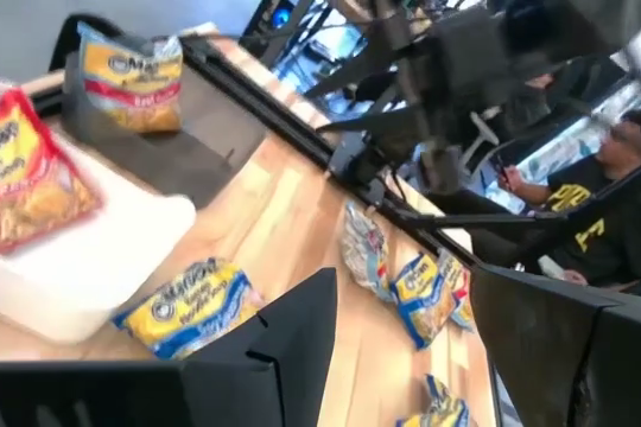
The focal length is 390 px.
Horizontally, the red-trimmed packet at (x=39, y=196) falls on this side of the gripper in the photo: left
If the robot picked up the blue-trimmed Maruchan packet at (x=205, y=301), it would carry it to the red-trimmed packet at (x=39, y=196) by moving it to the left in the frame.
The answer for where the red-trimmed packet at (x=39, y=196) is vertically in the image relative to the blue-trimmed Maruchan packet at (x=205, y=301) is up.
